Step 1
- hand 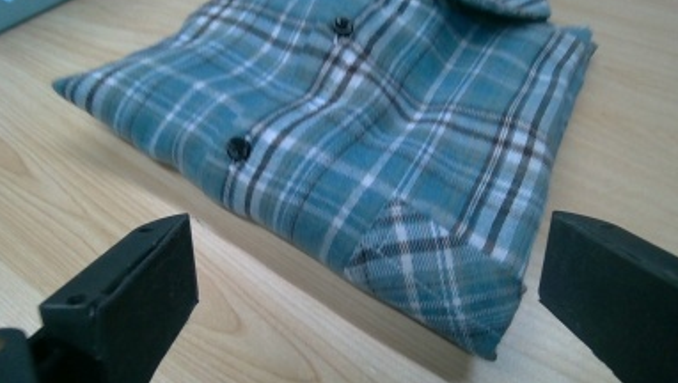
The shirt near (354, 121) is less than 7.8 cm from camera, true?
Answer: Nope
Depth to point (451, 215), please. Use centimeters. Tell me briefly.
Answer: Estimated at 15.9 cm.
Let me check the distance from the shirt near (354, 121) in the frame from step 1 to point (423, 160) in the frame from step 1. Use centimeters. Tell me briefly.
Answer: They're about 3.7 cm apart.
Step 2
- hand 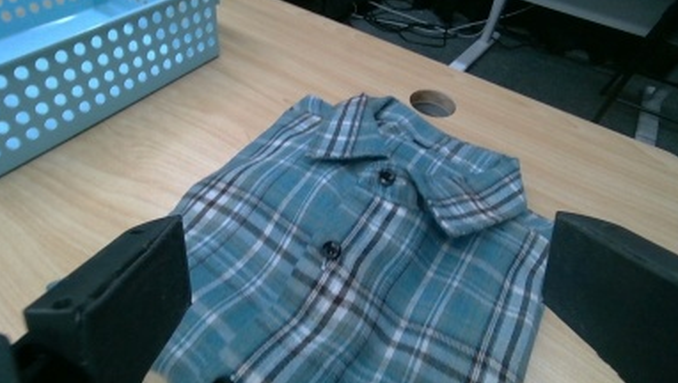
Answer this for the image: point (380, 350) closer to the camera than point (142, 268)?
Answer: Nope
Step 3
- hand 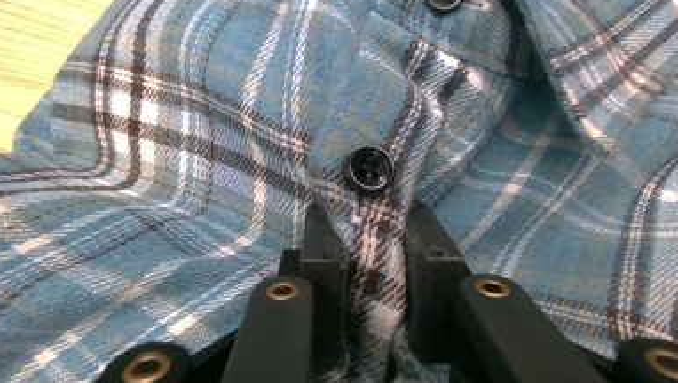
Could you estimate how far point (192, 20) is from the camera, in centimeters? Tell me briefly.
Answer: 12.6 cm, roughly.
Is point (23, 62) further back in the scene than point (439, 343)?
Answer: Yep
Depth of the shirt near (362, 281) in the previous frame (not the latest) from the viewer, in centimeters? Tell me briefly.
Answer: It's 21.6 cm away.
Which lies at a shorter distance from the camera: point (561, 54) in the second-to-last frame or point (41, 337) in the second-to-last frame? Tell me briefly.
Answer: The nearer one is point (41, 337) in the second-to-last frame.
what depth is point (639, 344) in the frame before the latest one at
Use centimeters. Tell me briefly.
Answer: Estimated at 6.7 cm.
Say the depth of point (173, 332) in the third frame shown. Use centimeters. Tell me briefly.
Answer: Roughly 8.4 cm.
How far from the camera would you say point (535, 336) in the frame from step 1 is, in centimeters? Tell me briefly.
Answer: Roughly 16.9 cm.
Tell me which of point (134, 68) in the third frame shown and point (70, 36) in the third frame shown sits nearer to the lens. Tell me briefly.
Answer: The nearer one is point (134, 68) in the third frame shown.
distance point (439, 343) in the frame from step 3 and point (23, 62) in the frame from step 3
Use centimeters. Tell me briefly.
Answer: Around 19.9 cm, point to point.
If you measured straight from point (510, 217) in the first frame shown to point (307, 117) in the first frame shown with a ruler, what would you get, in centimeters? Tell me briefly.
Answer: Approximately 9.9 cm.
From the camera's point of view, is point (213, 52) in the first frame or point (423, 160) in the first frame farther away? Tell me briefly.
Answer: Point (213, 52) in the first frame, by depth.
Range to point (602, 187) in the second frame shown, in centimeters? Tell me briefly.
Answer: Roughly 35.7 cm.
